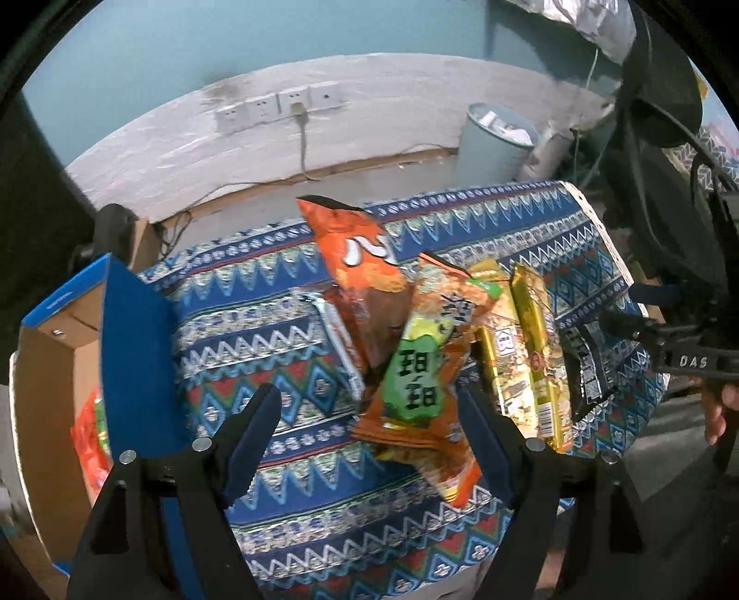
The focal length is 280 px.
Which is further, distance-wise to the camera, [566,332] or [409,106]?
[409,106]

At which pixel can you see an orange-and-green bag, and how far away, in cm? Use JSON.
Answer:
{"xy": [420, 383], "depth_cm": 18.2}

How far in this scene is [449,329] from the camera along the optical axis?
7.45 inches

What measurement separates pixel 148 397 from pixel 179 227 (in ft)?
2.673

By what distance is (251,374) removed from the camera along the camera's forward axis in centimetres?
24.0

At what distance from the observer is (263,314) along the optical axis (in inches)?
10.48

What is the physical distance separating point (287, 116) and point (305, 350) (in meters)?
0.689

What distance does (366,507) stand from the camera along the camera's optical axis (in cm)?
20.3

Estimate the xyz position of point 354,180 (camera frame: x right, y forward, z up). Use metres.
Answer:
(-0.041, 0.851, 0.423)

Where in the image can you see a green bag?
(93,439)

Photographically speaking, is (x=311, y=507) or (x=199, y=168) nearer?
(x=311, y=507)

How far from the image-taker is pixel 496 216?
0.335 m

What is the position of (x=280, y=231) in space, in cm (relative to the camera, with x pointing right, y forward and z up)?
(-9.5, 29.1, 8.7)

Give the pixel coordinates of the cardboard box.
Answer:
(51, 383)

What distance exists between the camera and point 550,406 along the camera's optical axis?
8.46 inches

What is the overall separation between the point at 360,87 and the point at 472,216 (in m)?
0.579

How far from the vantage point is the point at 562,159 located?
821 millimetres

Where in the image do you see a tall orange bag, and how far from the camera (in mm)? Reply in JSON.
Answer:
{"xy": [360, 263], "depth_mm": 215}

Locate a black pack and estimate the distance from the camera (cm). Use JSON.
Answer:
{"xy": [587, 369], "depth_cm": 23.9}

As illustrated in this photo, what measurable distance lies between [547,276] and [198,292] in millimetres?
420

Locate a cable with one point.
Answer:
(302,138)

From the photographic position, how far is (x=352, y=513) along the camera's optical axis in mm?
199

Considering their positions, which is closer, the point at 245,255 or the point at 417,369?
the point at 417,369
